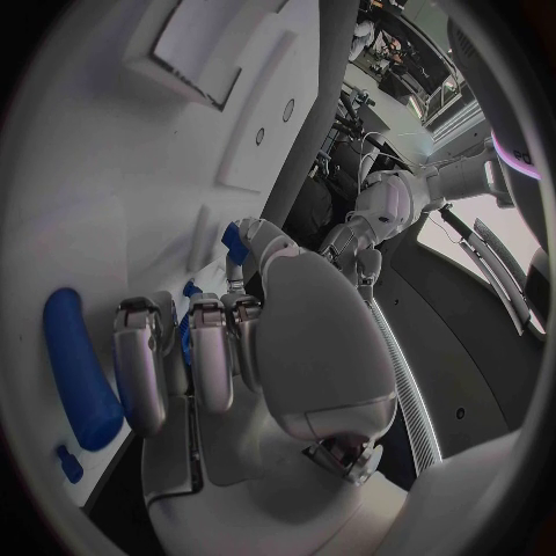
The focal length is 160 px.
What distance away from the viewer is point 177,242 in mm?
92

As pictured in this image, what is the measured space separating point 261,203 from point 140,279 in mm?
183

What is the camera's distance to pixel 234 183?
0.384 feet

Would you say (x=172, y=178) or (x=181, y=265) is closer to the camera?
(x=172, y=178)

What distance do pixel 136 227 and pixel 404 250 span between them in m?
2.813

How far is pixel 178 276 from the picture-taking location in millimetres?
111

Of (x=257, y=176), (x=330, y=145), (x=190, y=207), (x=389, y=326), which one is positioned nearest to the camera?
(x=190, y=207)

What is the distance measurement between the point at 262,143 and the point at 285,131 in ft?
0.188

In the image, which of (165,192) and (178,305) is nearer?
(165,192)

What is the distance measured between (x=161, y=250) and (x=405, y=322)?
2169mm

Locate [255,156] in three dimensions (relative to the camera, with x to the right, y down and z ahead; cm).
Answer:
(-1.6, -8.7, 12.5)

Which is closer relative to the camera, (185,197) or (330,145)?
(185,197)

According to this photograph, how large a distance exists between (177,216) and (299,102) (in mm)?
179

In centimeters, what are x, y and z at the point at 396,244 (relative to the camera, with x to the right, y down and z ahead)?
(208.6, -44.3, 214.3)

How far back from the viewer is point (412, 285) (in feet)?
4.996

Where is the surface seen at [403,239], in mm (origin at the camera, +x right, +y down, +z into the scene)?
(2136, -505, 2012)

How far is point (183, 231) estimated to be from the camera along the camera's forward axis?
0.093 meters

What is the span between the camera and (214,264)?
171 millimetres

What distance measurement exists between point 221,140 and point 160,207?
0.052m

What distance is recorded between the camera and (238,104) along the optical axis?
0.078 metres

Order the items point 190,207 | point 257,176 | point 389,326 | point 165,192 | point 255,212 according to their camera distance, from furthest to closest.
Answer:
point 389,326, point 255,212, point 257,176, point 190,207, point 165,192

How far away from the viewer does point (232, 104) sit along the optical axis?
0.240ft

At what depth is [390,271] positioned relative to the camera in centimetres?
205.7
